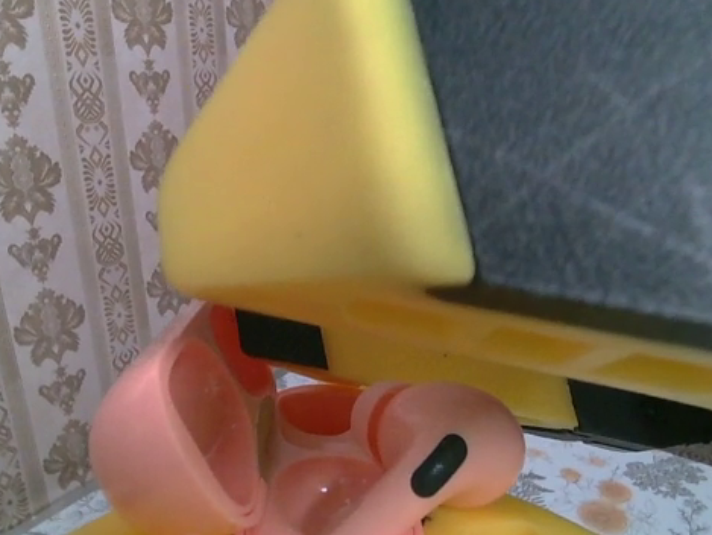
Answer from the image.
The spot at <117, 306> vs the spot at <498, 415>: is the first one nearer the camera? True or false?
=> false
The pink earbud at pixel <425, 470> vs the spot at <14, 374>: is the first one nearer the camera? True or false?
=> true
The spot at <570, 516> vs the spot at <368, 441>: is the first one nearer the camera? True or false?
=> false
The spot at <67, 213> vs the charging case at pixel <283, 509>: is the first one nearer the camera? True or false?
=> false
At what distance from the camera does the spot at <208, 373> appear? Report lengths in centimeters. Just the number.
=> 7.4
